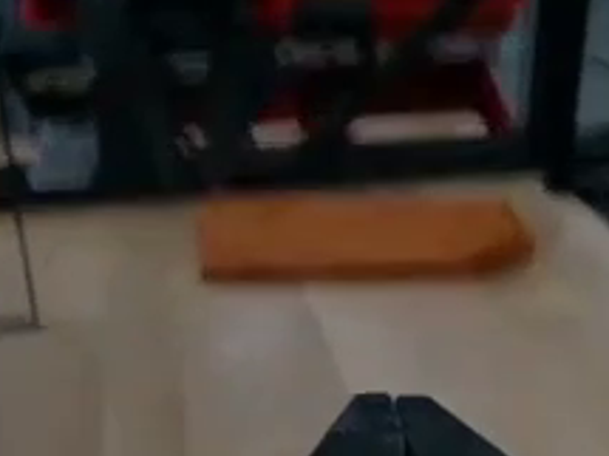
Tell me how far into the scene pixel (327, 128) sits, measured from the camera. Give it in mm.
About 762mm.
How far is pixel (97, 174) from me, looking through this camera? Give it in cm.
75.3cm from the camera.
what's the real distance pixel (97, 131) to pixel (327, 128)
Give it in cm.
~19.7cm
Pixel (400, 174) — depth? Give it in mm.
779mm or so.
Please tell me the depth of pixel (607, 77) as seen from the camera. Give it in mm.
Maybe 3522mm.
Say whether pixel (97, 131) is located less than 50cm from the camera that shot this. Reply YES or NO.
NO
